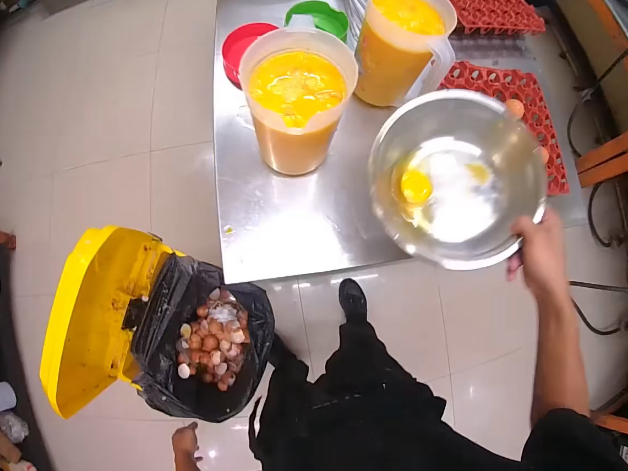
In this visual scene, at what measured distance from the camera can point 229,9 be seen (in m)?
0.613

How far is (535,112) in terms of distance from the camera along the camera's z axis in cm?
57.8

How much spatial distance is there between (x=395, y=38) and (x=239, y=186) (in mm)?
335

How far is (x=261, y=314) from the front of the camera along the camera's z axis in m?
0.830

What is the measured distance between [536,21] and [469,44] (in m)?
0.224

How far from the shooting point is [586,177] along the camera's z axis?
47.99 inches

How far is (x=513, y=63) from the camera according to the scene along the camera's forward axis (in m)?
0.652

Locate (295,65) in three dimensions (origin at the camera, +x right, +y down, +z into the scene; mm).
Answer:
(-26, -215, 392)

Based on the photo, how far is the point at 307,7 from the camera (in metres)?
0.570

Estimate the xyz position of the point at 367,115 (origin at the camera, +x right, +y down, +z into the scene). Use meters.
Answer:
(0.096, -0.220, 0.590)

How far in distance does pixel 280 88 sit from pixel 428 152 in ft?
0.701

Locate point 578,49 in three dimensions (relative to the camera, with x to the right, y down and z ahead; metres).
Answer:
(2.251, -1.590, 1.902)

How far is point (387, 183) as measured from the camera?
16.69 inches

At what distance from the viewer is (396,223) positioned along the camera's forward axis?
0.425 m

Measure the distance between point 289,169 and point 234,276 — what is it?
192mm

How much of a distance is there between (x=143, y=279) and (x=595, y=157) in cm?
204.3

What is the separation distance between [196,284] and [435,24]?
0.770 metres

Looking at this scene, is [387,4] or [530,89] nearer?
[387,4]

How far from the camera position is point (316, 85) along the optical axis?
394 mm
